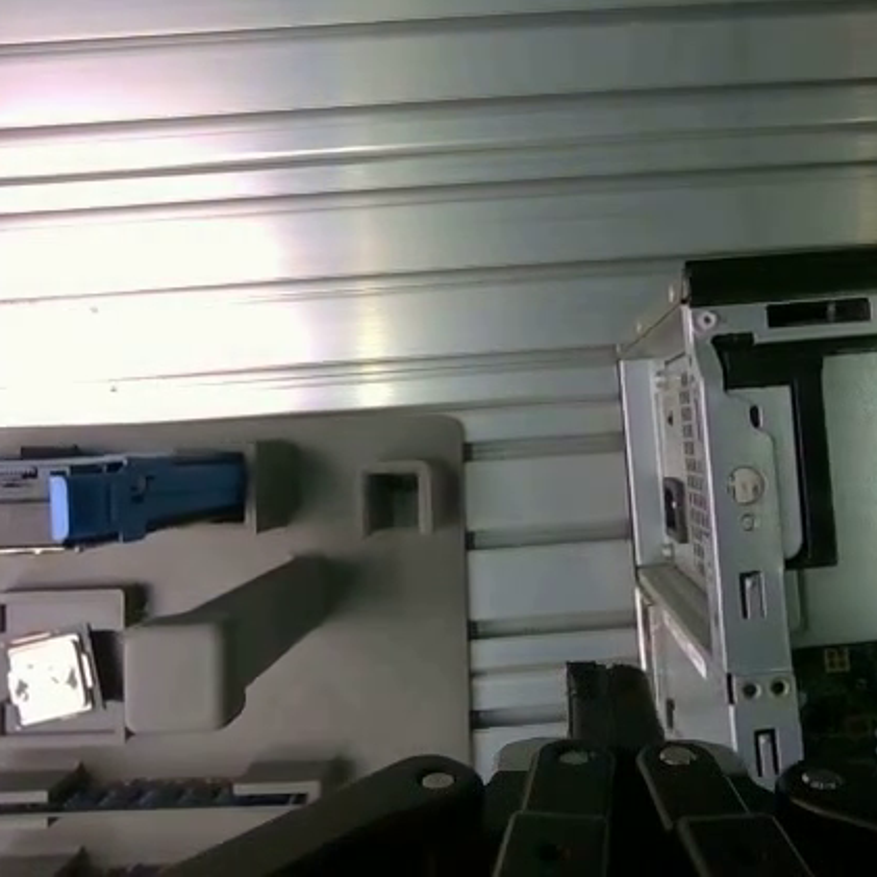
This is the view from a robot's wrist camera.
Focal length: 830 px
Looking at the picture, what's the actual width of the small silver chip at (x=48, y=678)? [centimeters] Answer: 3
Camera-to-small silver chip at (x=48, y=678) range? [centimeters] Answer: 34
